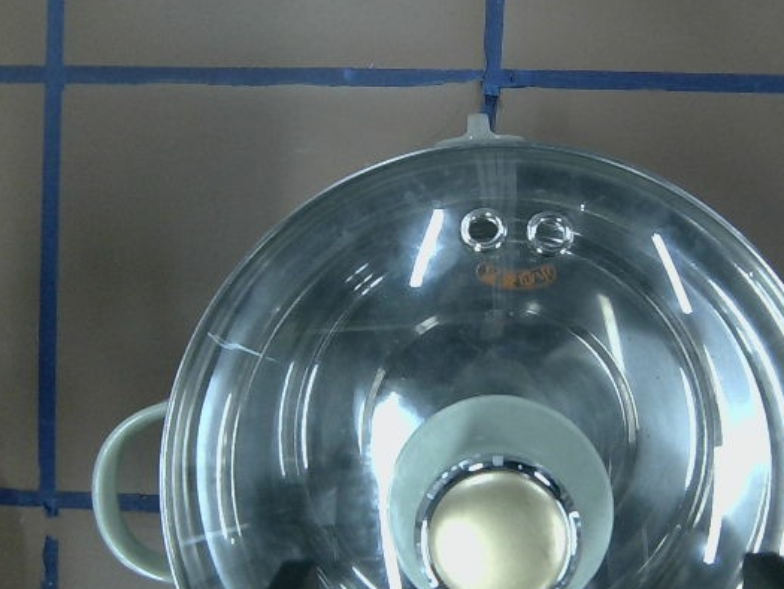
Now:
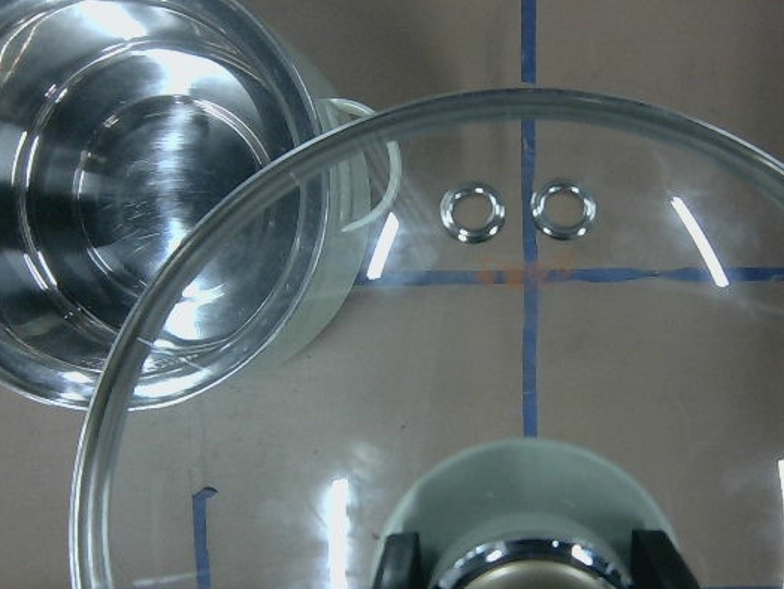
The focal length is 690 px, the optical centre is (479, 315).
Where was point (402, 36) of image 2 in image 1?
[776, 215]
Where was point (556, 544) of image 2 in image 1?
moved
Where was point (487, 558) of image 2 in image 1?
moved
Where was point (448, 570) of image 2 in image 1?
moved
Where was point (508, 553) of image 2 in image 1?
moved
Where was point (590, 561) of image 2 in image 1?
moved
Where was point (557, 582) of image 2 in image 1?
moved
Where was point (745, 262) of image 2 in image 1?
out of view
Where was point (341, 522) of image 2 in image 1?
out of view
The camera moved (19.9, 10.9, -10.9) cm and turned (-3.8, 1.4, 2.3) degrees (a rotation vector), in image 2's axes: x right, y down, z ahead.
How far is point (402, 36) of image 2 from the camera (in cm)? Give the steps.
Same point in image 1: (776, 215)
Lens distortion: small
With the camera's turn undone = (776, 215) rotated by (3.8, -1.4, -2.3) degrees = (755, 157)
Parallax in x = 755 - 402 = 353 px
Pixels from centre = 755 - 479 = 276 px
Depth = (focal length * move right - pixels from centre * move ahead) / parallax = (690 * 19.9 - 276 * (-10.9)) / 353 = (13731 - (-3008.4)) / 353 = 16739.4 / 353 = 47.4 cm
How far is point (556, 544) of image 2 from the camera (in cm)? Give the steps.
Same point in image 1: it moved, so can't triangulate
Estimated depth ≈ 12.6 cm
